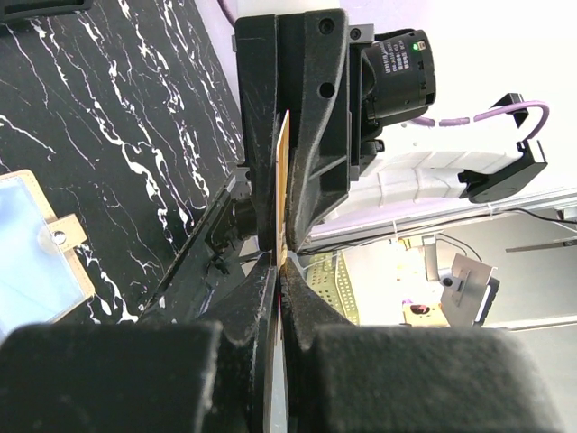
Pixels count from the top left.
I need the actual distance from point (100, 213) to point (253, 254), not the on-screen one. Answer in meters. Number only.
0.321
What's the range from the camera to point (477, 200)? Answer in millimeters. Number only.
468
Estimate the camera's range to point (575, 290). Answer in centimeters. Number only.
204.5
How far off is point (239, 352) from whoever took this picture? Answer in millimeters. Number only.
43
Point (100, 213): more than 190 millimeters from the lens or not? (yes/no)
yes
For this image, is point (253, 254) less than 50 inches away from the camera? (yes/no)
yes
